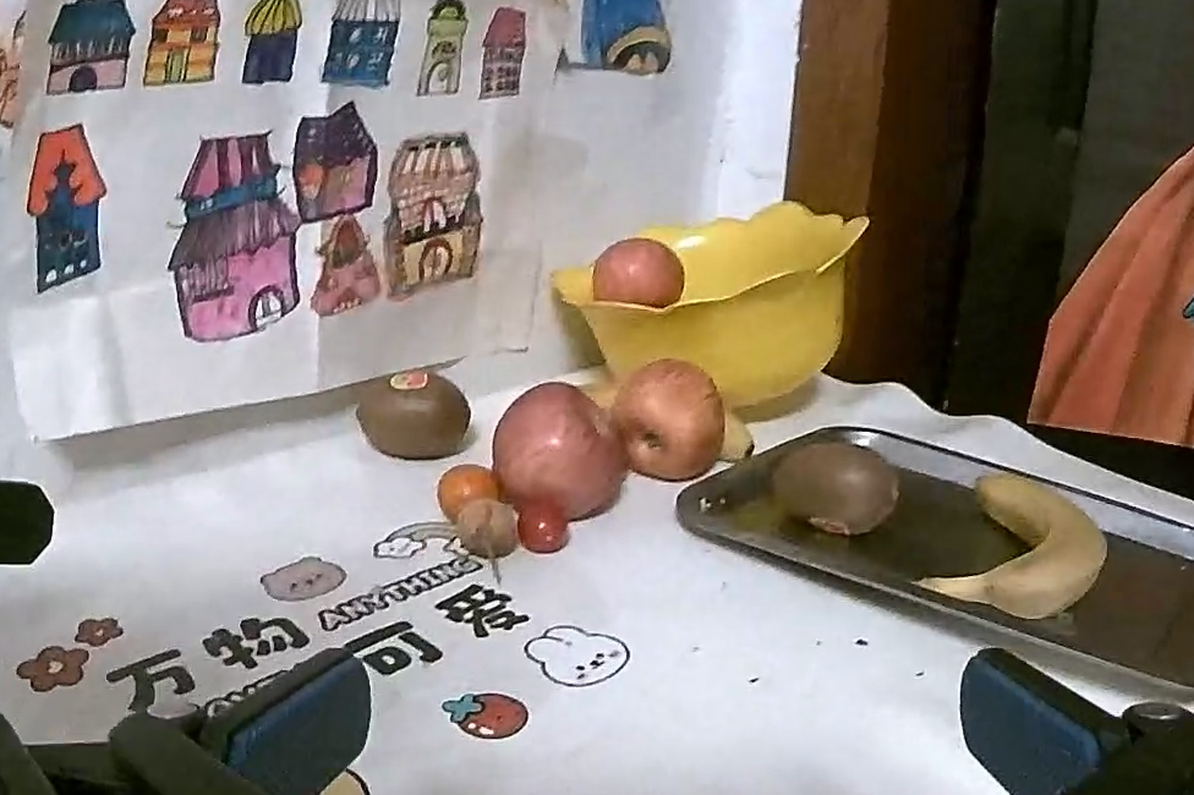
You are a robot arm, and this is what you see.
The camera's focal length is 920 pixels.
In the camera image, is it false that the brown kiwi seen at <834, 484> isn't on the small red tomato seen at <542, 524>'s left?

no

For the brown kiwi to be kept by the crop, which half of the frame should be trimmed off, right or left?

left

